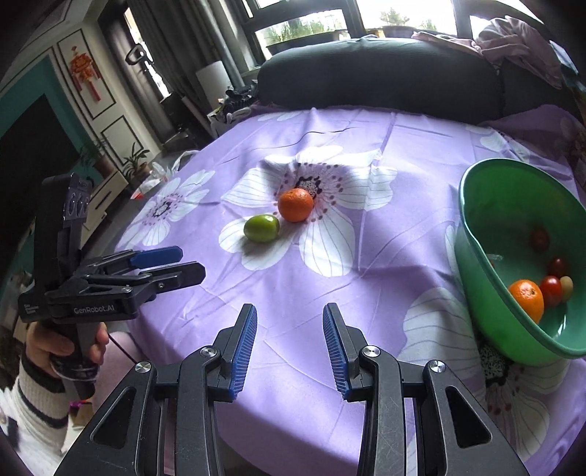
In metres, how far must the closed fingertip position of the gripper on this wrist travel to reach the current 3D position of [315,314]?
0.065

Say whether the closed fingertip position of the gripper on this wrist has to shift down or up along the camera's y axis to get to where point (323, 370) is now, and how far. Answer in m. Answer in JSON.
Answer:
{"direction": "down", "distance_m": 0.051}

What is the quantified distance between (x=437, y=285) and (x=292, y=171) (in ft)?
0.804

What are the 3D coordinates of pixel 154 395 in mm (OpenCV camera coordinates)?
(-45, 47, 53)

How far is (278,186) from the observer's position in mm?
318

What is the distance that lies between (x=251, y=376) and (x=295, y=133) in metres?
0.468

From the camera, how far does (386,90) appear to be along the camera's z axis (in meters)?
0.434

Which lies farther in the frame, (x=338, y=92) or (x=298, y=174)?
(x=338, y=92)

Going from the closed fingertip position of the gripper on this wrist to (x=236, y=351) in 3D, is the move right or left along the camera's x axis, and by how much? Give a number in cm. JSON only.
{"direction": "left", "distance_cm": 2.2}

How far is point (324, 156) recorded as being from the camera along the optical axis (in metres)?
0.318

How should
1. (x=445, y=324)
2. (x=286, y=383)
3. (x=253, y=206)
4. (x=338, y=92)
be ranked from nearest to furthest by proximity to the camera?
(x=445, y=324) → (x=286, y=383) → (x=253, y=206) → (x=338, y=92)

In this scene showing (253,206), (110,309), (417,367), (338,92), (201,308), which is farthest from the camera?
(338,92)

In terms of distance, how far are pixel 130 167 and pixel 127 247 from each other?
7.003ft

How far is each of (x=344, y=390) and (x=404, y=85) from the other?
62.6cm

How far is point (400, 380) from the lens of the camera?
0.061m

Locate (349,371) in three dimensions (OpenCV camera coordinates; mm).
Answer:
(21, 44, 72)

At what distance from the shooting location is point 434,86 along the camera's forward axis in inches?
13.96

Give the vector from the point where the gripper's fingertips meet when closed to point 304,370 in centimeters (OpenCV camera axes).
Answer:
(0.8, 5.3, 2.4)

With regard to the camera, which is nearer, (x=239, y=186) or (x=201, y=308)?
(x=201, y=308)

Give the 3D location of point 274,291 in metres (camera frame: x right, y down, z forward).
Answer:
(-0.017, 0.040, 0.220)

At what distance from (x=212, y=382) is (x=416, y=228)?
0.196m

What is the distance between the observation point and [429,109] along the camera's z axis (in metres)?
0.399

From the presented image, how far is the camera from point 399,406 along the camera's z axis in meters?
0.050

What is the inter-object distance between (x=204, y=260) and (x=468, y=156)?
429 millimetres

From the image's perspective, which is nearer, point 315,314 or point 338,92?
point 315,314

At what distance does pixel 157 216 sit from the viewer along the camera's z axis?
402 mm

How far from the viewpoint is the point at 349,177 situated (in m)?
0.261
